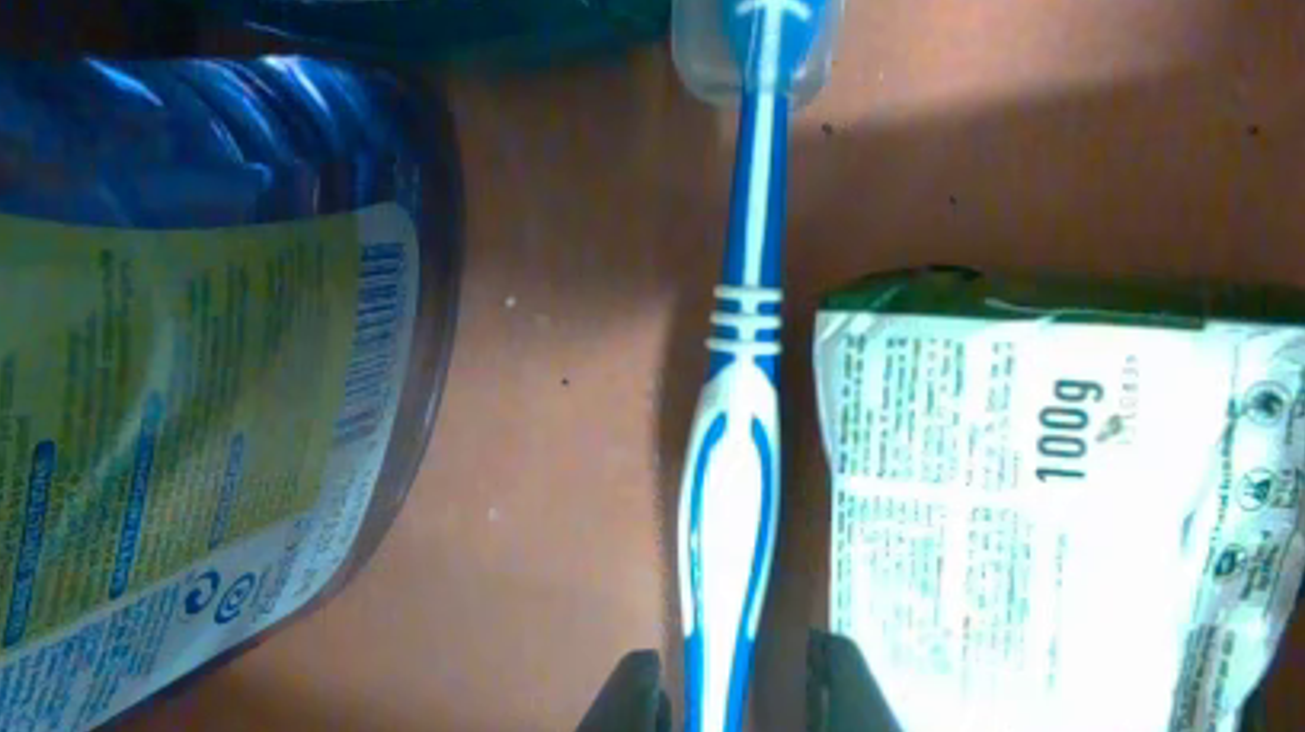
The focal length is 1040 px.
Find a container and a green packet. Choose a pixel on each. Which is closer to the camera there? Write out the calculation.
Container: at (68, 279), depth: about 8.3 cm
Green packet: at (1092, 426), depth: about 10.5 cm
Compare the depths: 8.3 < 10.5
Closer: container
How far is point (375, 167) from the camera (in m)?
0.13
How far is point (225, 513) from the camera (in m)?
0.11
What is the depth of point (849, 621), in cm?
11.3
